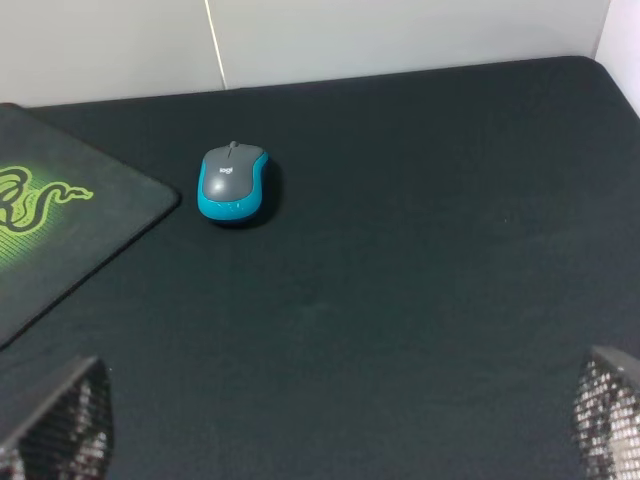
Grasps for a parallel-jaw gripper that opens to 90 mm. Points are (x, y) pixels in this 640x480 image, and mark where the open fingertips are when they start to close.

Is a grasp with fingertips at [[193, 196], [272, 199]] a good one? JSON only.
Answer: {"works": true}

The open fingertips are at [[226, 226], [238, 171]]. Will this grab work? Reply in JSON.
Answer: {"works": false, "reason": "finger_hits_object"}

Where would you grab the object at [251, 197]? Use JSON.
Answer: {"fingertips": [[191, 189], [279, 187]]}

